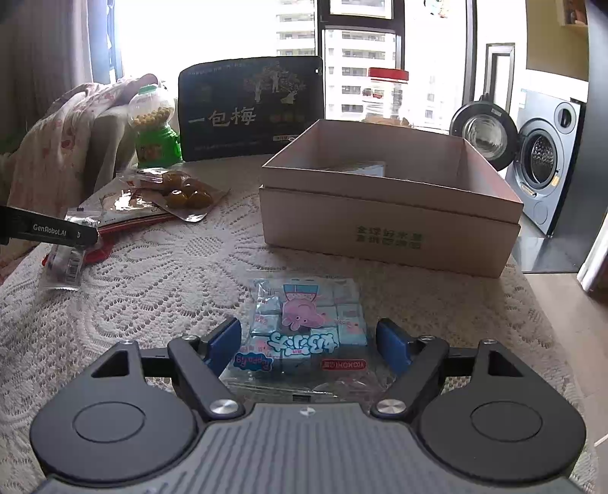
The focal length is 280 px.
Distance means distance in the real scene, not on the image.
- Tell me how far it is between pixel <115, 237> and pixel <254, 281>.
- It's about 17.4 centimetres.
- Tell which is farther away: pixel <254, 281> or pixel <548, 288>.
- That would be pixel <548, 288>.
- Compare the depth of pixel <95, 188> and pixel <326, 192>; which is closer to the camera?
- Pixel <326, 192> is nearer the lens.
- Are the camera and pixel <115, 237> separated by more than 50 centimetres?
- no
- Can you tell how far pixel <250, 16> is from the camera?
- 178.3 centimetres, roughly.
